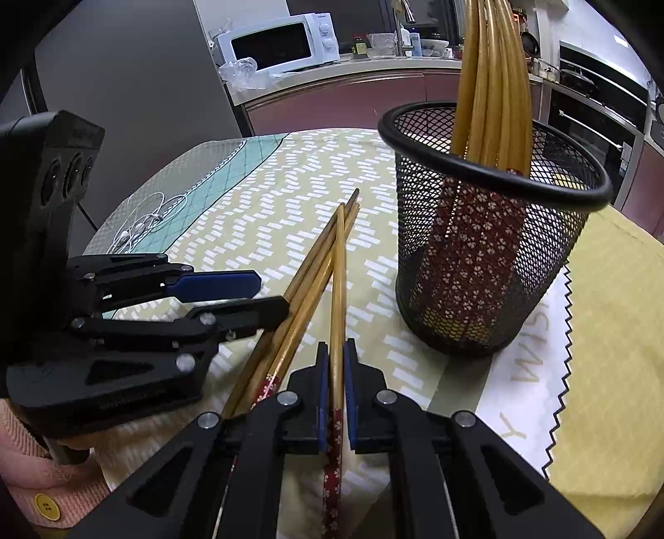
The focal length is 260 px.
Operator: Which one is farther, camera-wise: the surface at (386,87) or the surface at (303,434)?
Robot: surface at (386,87)
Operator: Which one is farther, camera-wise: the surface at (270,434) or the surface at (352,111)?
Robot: surface at (352,111)
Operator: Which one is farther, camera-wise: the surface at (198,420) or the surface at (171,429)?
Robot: surface at (171,429)
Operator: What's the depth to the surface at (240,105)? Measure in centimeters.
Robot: 56.8
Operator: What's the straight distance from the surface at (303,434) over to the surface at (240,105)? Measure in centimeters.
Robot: 81.0
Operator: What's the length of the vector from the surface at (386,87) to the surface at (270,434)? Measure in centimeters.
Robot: 102.7
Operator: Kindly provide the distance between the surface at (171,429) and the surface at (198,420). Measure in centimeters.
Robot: 8.6
